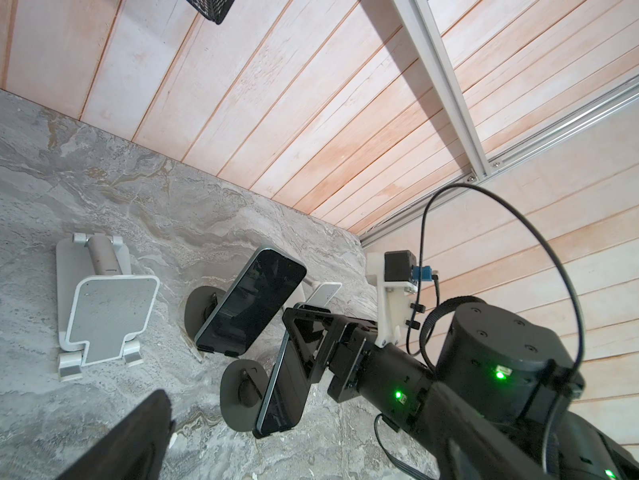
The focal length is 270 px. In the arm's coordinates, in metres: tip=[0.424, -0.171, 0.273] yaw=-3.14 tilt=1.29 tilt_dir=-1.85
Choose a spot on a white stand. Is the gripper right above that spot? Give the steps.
White stand: pixel (104, 297)
Going straight down, the gripper lands at: (89, 460)
Offset right in the picture: about -0.050 m (measured in the arm's xy plane; from this camera angle, the point appears right of the landing spot)
Offset up in the picture: about 0.102 m
Picture right, in the arm's axes = (cos(yaw), sin(yaw)) = (cos(-3.14), sin(-3.14)) = (-1.000, -0.002)
Picture up, in the arm's axes = (-sin(yaw), cos(yaw)) = (0.002, -1.000)
Move = offset right * picture right + offset up * picture up = -0.050 * (-1.000, -0.002) + 0.102 * (0.002, -1.000) = (0.050, -0.102) m
Target = tip + move = (0.424, -0.171) + (0.050, -0.102) = (0.474, -0.273) m
Length of the move = sqrt(0.050^2 + (-0.102)^2) = 0.114 m
Lined up (within 0.02 m)? 0.114 >= 0.02, so no
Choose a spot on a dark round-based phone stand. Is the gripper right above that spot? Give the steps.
Dark round-based phone stand: pixel (246, 379)
Going straight down, the gripper lands at: (89, 460)
Offset right in the picture: about 0.151 m
Offset up in the picture: about 0.092 m
Picture right, in the arm's axes = (cos(yaw), sin(yaw)) = (cos(-3.14), sin(-3.14)) = (-1.000, -0.002)
Picture up, in the arm's axes = (-sin(yaw), cos(yaw)) = (0.002, -1.000)
Move = offset right * picture right + offset up * picture up = 0.151 * (-1.000, -0.002) + 0.092 * (0.002, -1.000) = (-0.151, -0.092) m
Target = tip + move = (0.424, -0.171) + (-0.151, -0.092) = (0.273, -0.263) m
Length of the move = sqrt((-0.151)^2 + (-0.092)^2) = 0.177 m
Lined up (within 0.02 m)? 0.177 >= 0.02, so no
